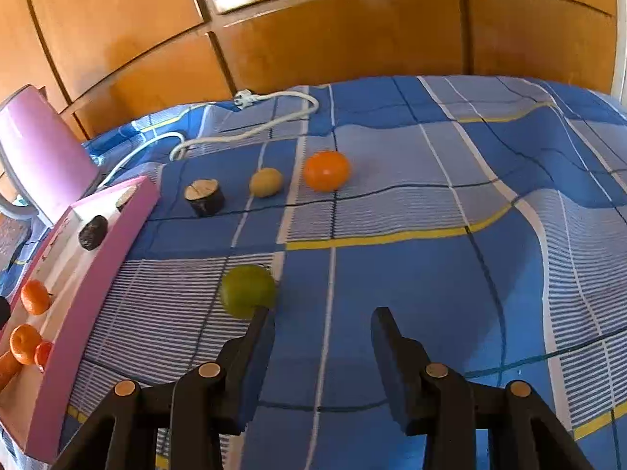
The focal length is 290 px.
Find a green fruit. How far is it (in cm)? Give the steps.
Location: (248, 290)
Edges: (220, 302), (275, 279)
Span in pixels = √((275 − 220)² + (302 − 279)²) = 60 px
Actual span ≈ 3.4 cm
Depth = focal length × actual span ÷ span in pixels = 290 × 3.4 ÷ 60 = 16.4 cm
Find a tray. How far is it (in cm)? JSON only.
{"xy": [106, 247], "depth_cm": 20.4}
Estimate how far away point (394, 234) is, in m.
0.193
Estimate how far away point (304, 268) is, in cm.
18.9
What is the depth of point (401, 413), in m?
0.068
